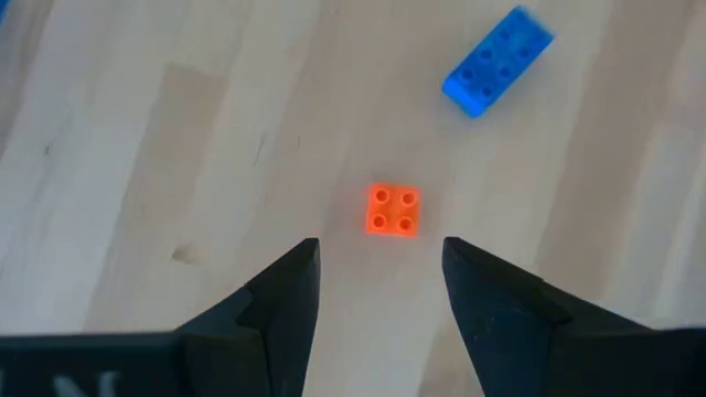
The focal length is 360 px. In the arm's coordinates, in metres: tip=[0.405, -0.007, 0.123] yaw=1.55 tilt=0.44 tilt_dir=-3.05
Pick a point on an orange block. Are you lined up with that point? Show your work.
Orange block: pixel (393, 199)
Going straight down, the gripper lands at: (378, 240)
Error right in the image ≈ 0.008 m
Error up in the image ≈ 0.027 m
Image right, in the arm's axes = (cos(yaw), sin(yaw)) = (cos(1.55), sin(1.55)) = (0.021, 1.000)
Image up, in the arm's axes = (-sin(yaw), cos(yaw)) = (-1.000, 0.021)
Move = error right · image right + error up · image up = 0.008 · (0.021, 1.000) + 0.027 · (-1.000, 0.021) = (-0.027, 0.009) m
Goal = tip + move = (0.405, -0.007) + (-0.027, 0.009) = (0.378, 0.002) m
Distance to move = √((-0.027)² + 0.009²) = 0.028 m
Lined up (within 0.02 m)? 0.028 ≥ 0.02, so no
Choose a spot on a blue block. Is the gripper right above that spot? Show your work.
Blue block: pixel (511, 47)
Going straight down, the gripper lands at: (378, 240)
Error right in the image ≈ 0.083 m
Error up in the image ≈ 0.120 m
Image right, in the arm's axes = (cos(yaw), sin(yaw)) = (cos(1.55), sin(1.55)) = (0.021, 1.000)
Image up, in the arm's axes = (-sin(yaw), cos(yaw)) = (-1.000, 0.021)
Move = error right · image right + error up · image up = 0.083 · (0.021, 1.000) + 0.120 · (-1.000, 0.021) = (-0.118, 0.086) m
Goal = tip + move = (0.405, -0.007) + (-0.118, 0.086) = (0.287, 0.079) m
Distance to move = √((-0.118)² + 0.086²) = 0.146 m
Lined up (within 0.02 m)? 0.146 ≥ 0.02, so no
